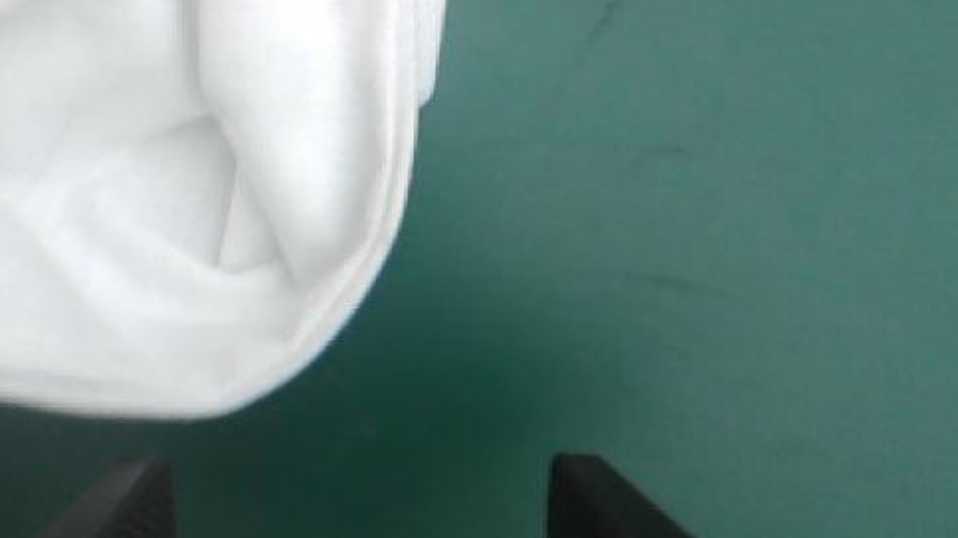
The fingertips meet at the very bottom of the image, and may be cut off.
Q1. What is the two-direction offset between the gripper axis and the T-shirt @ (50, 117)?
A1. 5 cm to the left and 4 cm up

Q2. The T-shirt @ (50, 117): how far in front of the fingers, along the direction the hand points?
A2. 6 cm

